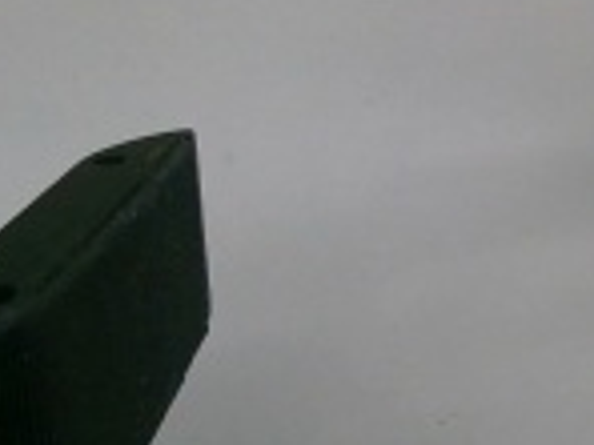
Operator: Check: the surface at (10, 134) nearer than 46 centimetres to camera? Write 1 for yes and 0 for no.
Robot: 1
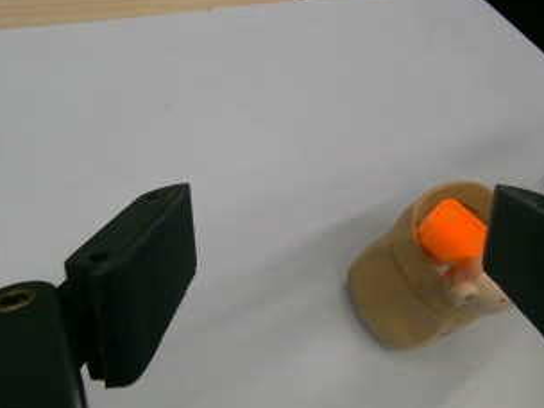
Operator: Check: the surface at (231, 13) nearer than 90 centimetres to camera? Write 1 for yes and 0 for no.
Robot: 1
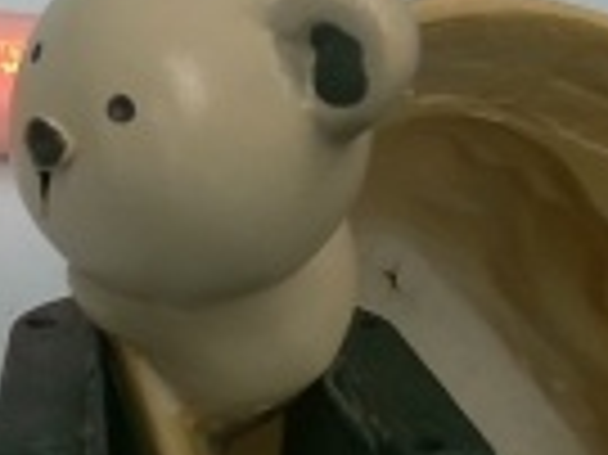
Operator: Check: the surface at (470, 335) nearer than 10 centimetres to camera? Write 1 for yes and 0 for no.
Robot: 0
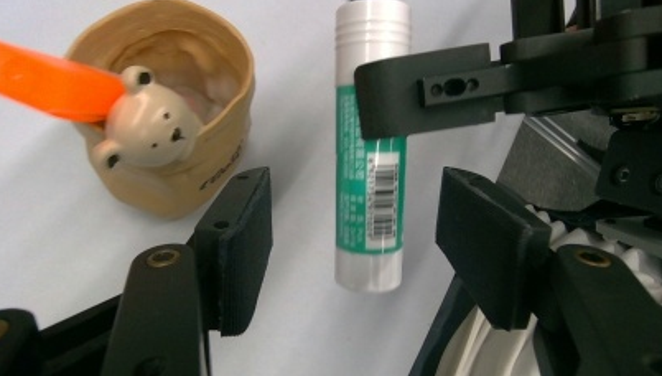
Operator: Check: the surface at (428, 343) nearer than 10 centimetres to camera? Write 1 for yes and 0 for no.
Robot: 0
